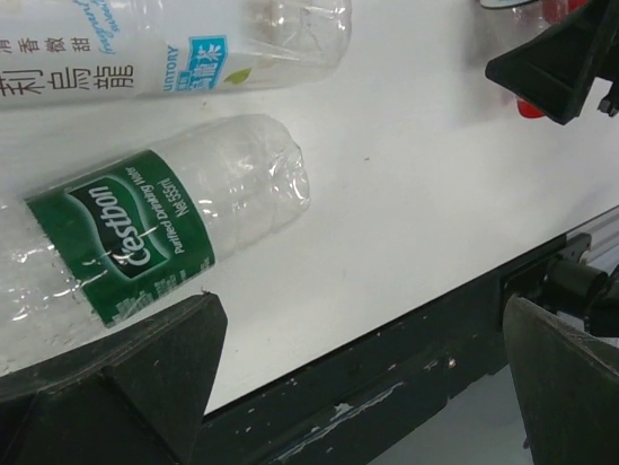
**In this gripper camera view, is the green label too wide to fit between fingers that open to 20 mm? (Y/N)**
Y

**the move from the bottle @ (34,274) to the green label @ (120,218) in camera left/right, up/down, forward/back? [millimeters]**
28 to the right; 23 up; 11 forward

